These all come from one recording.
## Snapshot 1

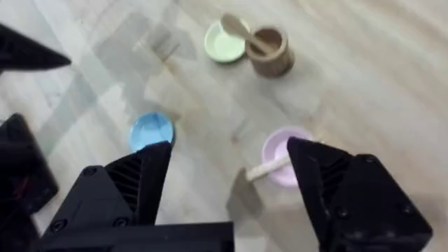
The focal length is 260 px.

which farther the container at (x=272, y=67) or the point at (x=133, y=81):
point at (x=133, y=81)
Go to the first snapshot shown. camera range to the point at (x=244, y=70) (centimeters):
41
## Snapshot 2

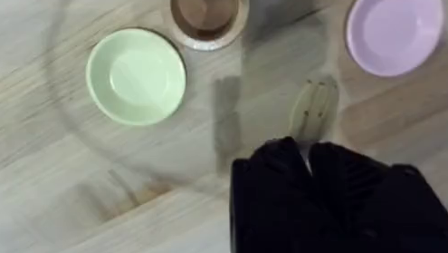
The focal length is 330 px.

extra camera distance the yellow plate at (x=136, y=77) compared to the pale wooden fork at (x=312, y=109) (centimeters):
9
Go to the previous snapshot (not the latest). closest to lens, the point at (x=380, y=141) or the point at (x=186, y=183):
point at (x=380, y=141)
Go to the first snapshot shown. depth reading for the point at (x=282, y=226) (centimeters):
34
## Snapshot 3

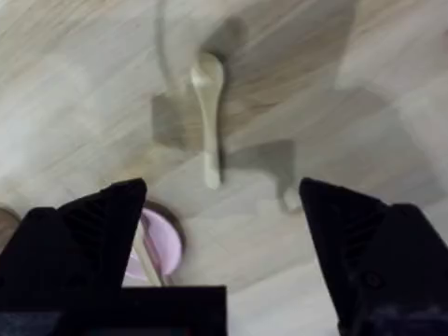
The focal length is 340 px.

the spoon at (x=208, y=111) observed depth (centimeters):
27
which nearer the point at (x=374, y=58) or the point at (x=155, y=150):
point at (x=374, y=58)
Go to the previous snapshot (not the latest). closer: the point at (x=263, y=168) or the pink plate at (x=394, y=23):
point at (x=263, y=168)
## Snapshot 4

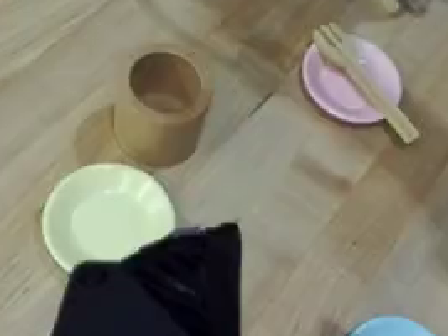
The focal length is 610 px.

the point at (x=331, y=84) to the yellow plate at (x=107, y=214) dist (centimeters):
20
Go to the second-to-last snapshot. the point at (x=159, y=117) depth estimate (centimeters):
28
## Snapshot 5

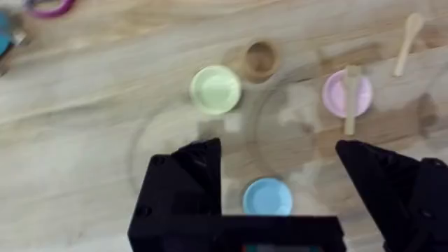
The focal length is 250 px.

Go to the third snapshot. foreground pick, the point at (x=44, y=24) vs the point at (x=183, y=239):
point at (x=44, y=24)
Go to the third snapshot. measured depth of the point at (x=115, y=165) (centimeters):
30
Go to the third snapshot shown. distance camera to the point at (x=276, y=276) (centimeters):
32
